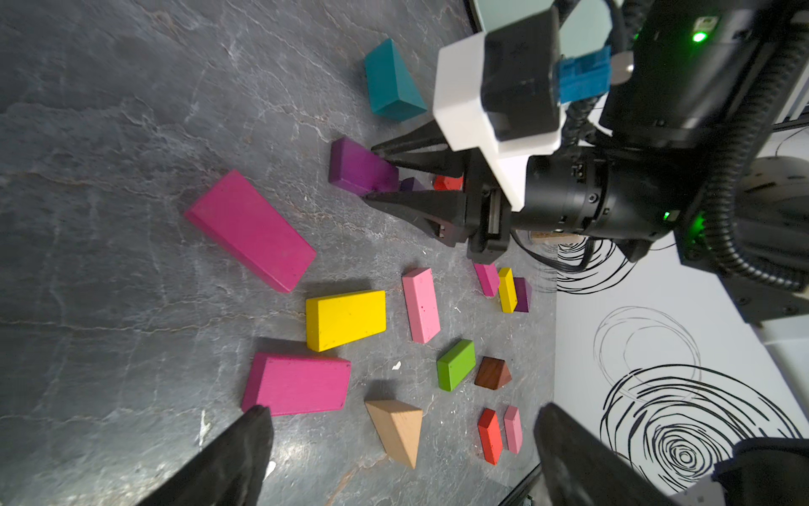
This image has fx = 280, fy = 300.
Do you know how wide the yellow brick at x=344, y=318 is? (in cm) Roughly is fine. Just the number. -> 3
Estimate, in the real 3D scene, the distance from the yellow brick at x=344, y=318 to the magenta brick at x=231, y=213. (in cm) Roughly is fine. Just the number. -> 9
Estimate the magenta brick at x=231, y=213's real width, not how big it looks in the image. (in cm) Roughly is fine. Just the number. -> 3
